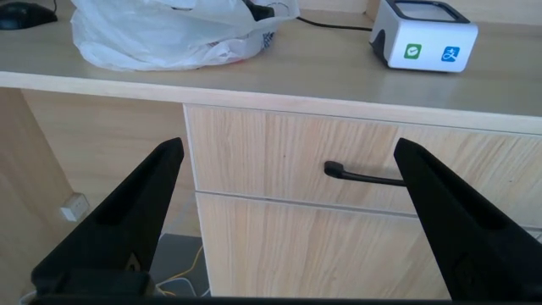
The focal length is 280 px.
In the actual world, the point at (508, 161) is how far from the point at (340, 153)?
=> About 18.4 cm.
In the actual world, the point at (133, 163) is how far from the point at (228, 137)?
=> About 80.3 cm.
In the actual world, the point at (455, 221) is how far from the point at (157, 268)?
=> About 119.4 cm.
Is it the point at (530, 139) or the point at (455, 221) that's farther from the camera?
=> The point at (530, 139).
Can you tell how far the point at (508, 161) is from the camera?
=> About 30.0 cm.
